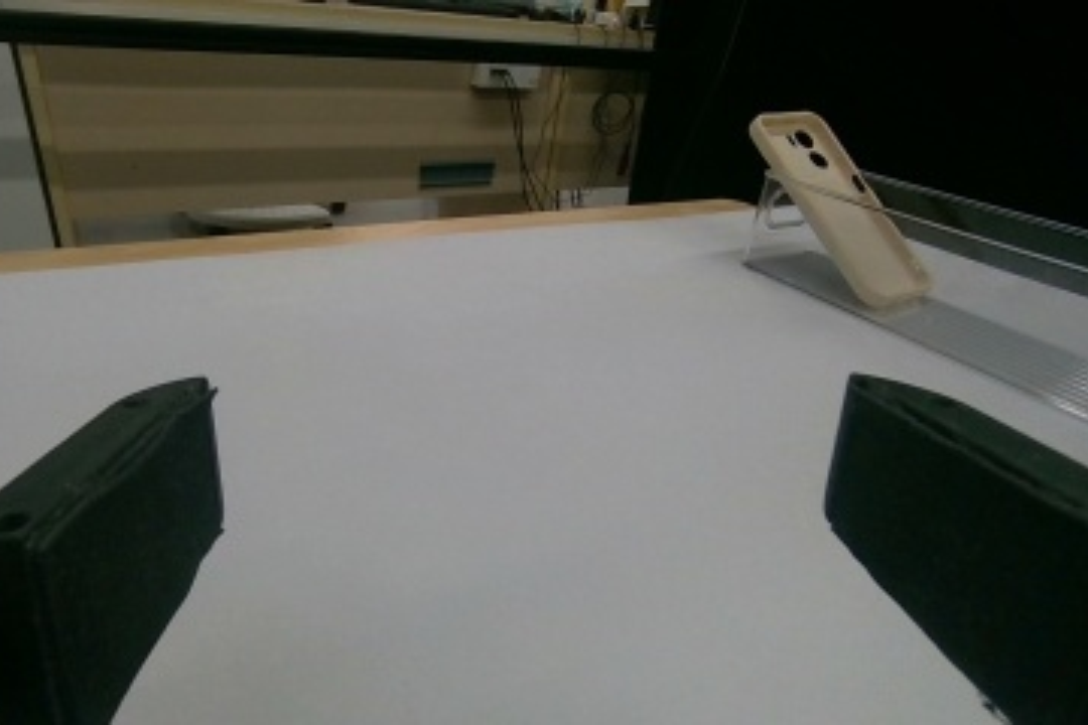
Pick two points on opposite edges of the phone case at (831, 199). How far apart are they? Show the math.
Actual span ≈ 17.5 cm
Opposite edges: (771, 113), (904, 304)
Span in pixels = sqrt((904 - 771)^2 + (304 - 113)^2) = 233 px
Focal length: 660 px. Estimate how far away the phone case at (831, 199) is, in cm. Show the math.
Distance = focal length * actual span / span in pixels = 660 * 17.5 / 233 = 49.6 cm
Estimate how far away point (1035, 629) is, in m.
0.067
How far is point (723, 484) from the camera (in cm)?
27.1
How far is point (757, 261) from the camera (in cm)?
51.0
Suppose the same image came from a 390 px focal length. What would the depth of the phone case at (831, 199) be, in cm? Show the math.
Distance = focal length * actual span / span in pixels = 390 * 17.5 / 233 = 29.3 cm
